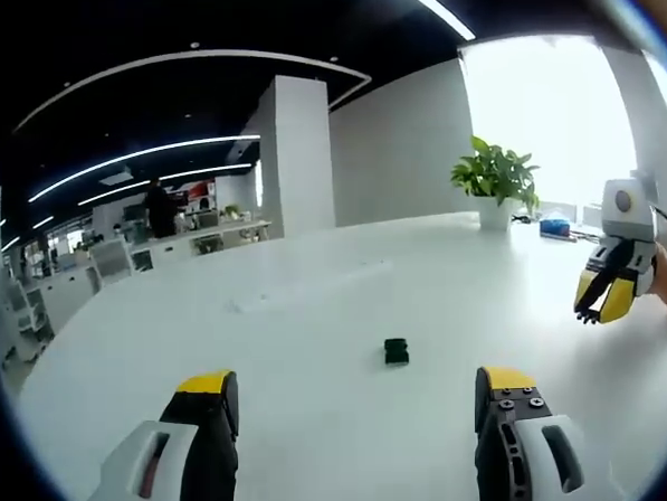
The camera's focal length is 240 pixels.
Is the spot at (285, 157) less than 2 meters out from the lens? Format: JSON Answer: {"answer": false}
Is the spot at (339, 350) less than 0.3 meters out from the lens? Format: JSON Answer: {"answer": true}
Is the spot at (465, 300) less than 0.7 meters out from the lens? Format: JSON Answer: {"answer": true}
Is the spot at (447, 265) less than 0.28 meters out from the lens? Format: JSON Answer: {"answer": false}
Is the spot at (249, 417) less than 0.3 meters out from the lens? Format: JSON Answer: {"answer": true}
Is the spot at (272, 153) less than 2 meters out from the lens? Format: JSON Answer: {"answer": false}
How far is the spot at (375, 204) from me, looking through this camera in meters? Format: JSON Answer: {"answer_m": 3.628}
